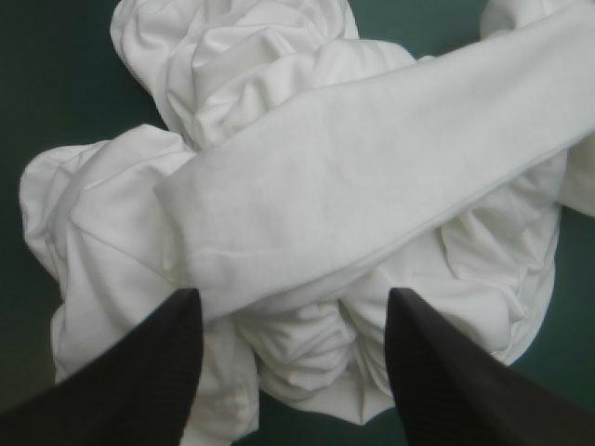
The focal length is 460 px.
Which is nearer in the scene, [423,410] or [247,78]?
[423,410]

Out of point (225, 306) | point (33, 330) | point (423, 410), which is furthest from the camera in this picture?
point (33, 330)

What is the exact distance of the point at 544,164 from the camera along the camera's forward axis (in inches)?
7.31

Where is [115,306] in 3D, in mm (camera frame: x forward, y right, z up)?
(161, -62, -37)

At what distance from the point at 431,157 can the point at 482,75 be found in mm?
37

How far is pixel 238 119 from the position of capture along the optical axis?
7.01 inches

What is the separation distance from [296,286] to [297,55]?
9.3 cm

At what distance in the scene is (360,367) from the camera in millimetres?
210

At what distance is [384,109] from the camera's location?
0.531 ft

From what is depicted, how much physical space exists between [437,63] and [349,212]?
6.5 cm

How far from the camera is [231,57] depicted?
0.613 feet

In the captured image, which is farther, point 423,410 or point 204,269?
point 204,269

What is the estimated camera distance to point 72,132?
0.767ft

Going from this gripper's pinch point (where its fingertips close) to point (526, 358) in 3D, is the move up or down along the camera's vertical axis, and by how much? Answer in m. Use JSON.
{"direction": "down", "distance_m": 0.045}

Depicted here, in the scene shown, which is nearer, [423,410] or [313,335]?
[423,410]

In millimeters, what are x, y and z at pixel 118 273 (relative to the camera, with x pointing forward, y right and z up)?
(164, -62, -26)

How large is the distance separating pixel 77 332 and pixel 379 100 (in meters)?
0.134

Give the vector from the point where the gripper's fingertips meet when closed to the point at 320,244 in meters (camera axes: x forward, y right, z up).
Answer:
(0.031, 0.007, 0.017)

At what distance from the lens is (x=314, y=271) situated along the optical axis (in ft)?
0.487

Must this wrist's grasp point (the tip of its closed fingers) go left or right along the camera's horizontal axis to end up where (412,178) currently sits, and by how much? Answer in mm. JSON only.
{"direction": "right", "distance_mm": 39}

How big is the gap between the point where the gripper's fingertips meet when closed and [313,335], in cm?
5.9

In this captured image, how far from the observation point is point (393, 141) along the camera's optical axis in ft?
0.528

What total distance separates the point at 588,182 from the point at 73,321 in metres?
0.212

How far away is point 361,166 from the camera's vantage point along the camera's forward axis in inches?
6.20

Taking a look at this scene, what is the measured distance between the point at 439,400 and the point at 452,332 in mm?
15

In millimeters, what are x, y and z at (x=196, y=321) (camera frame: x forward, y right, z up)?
(110, -23, -29)

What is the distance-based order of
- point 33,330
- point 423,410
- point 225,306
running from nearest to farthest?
point 423,410 → point 225,306 → point 33,330
